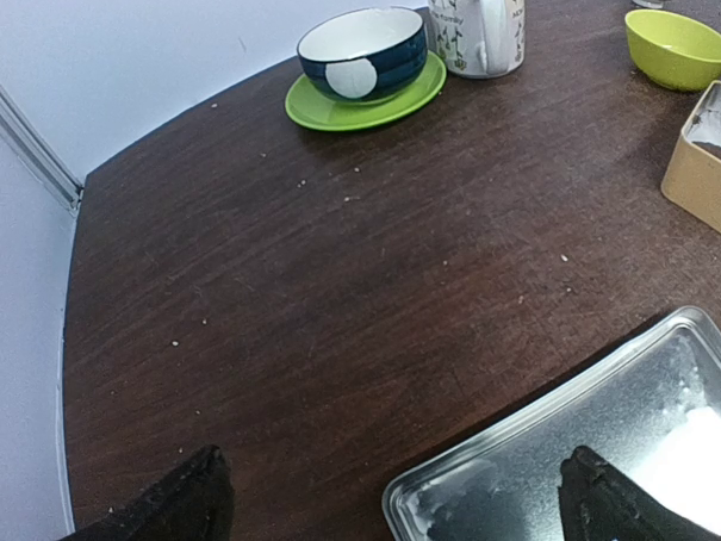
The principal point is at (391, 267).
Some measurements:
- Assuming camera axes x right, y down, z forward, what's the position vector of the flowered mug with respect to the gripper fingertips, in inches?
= [2.5, -9.7, 8.3]
